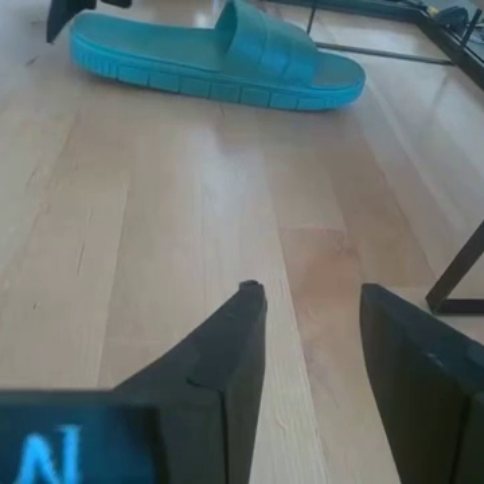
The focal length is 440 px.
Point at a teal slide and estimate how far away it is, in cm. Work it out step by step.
Location: (250, 61)
Opposite edges: (73, 28), (362, 69)
Apparent size = √((362 - 73)² + (69 - 28)²) = 292 px
Physical size ≈ 26.2 cm
Depth = focal length × physical size / apparent size = 440 × 26.2 / 292 = 39.5 cm
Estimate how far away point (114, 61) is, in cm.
35.5
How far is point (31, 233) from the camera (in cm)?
24.0
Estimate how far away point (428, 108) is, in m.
0.45
